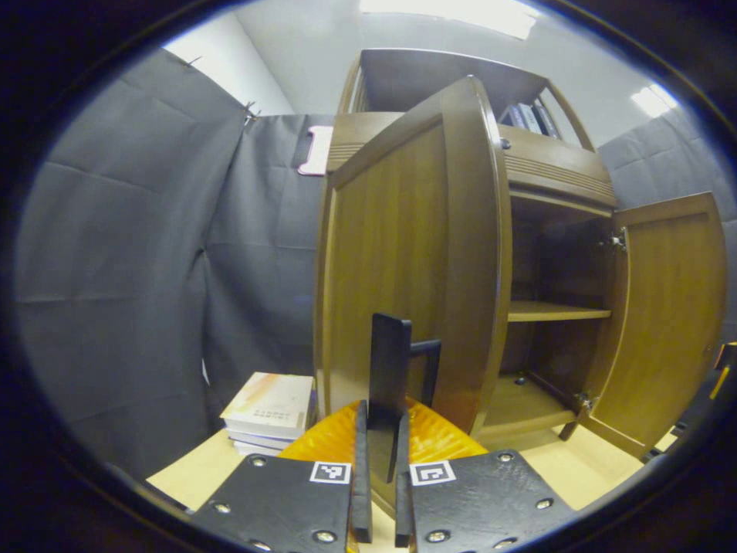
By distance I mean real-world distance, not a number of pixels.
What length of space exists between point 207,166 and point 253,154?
0.269 metres

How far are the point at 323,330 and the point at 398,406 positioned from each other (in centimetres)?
30.6

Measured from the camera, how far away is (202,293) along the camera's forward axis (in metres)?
0.829

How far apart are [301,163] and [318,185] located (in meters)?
0.182

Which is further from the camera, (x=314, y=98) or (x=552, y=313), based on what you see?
(x=314, y=98)

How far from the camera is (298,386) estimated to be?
2.012ft

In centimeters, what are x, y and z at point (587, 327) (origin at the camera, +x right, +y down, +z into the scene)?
(53.6, 14.0, 41.5)

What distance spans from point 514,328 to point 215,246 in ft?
3.954

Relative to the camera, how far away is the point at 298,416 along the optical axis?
0.445m

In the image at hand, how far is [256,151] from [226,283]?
75.9 cm

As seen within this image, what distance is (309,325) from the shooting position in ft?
3.318

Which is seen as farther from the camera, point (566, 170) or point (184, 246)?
point (184, 246)

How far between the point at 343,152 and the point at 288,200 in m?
0.749

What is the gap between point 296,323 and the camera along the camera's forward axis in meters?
1.000

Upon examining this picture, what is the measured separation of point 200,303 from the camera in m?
0.809

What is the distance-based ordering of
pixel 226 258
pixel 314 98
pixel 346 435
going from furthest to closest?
pixel 314 98 > pixel 226 258 > pixel 346 435

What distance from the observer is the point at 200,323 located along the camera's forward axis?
0.793 m

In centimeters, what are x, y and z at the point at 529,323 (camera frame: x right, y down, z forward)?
(53.7, 18.1, 68.9)

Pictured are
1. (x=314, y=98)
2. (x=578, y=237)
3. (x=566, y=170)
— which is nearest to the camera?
(x=566, y=170)

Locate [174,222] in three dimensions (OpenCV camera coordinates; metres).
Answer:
(-0.731, -0.232, 0.693)

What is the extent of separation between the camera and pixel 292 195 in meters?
1.050

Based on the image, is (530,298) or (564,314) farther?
(530,298)

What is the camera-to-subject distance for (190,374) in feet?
2.255
